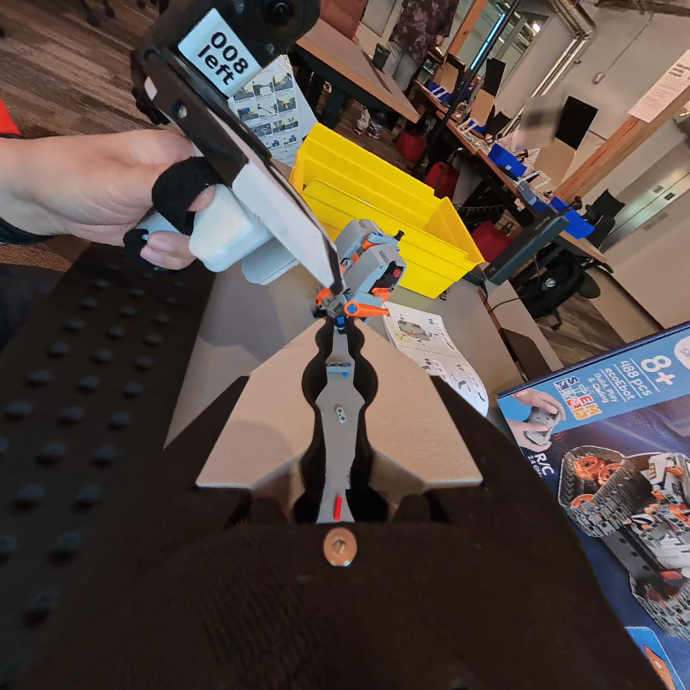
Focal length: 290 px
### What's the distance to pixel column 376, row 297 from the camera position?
The depth is 29.9 cm.

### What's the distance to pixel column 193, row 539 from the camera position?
The depth is 5.5 cm.

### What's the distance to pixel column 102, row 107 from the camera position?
The depth is 159.5 cm.

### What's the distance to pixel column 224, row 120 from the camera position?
The depth is 15.5 cm.

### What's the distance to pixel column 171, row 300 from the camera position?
The depth is 24.8 cm.

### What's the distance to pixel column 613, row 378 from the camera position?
The depth is 31.4 cm.

